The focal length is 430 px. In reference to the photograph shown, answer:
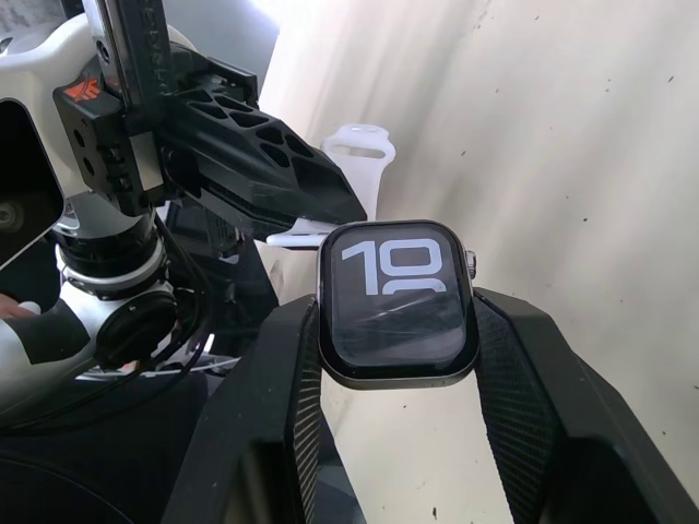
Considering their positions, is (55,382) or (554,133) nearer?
(554,133)

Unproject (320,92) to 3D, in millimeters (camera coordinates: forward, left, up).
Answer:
(412, 26, 162)

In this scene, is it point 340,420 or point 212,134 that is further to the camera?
point 340,420

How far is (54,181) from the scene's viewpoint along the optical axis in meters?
0.126

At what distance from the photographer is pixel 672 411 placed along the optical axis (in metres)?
0.103

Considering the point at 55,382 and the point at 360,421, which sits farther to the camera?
the point at 55,382

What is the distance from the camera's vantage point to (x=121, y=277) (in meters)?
0.286

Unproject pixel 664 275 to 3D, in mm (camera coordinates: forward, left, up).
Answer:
(111, -84, -4)

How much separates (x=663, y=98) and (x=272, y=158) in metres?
0.113

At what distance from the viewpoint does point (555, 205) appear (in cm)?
14.6

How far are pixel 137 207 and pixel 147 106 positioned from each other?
0.032m

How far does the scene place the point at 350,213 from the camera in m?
0.110

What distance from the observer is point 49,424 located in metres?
0.290

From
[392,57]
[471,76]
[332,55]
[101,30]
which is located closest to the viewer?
[101,30]

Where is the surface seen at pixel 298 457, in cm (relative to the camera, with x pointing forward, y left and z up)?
(6.0, 0.7, -2.8)

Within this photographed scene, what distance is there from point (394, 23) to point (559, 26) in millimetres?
162

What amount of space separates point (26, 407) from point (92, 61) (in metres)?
0.262

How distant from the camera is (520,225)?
0.157 meters

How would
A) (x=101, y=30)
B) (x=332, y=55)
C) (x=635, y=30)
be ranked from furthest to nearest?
(x=332, y=55) → (x=635, y=30) → (x=101, y=30)

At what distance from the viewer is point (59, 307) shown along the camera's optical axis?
0.298m

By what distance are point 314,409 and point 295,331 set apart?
0.56 inches

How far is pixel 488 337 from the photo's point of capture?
3.35 inches

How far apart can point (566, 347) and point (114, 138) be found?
121 mm
